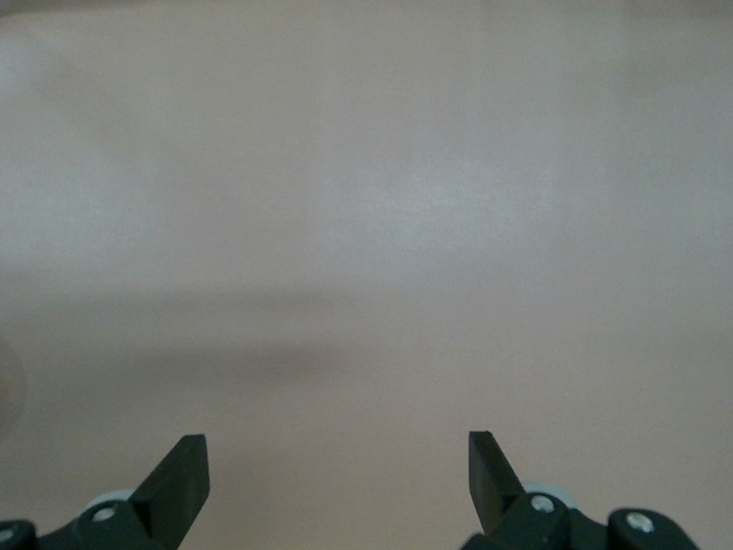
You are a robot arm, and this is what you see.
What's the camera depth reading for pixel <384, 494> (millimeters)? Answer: In this image, the depth of pixel <384, 494> is roughly 636 mm.
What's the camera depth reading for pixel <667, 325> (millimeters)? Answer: In this image, the depth of pixel <667, 325> is roughly 621 mm.
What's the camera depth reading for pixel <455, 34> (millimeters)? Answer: In this image, the depth of pixel <455, 34> is roughly 591 mm.
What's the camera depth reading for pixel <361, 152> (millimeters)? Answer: In this image, the depth of pixel <361, 152> is roughly 602 mm.
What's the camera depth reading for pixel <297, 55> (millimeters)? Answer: In this image, the depth of pixel <297, 55> is roughly 592 mm.
